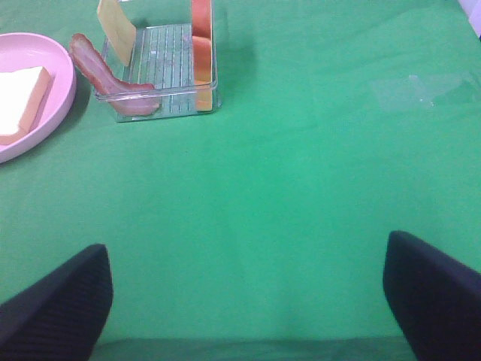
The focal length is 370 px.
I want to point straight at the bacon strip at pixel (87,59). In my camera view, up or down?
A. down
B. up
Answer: B
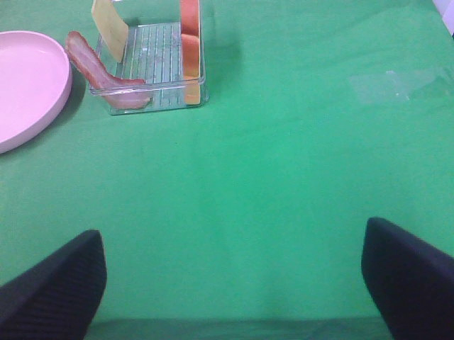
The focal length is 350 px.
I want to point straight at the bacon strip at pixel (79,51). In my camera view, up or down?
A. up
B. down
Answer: A
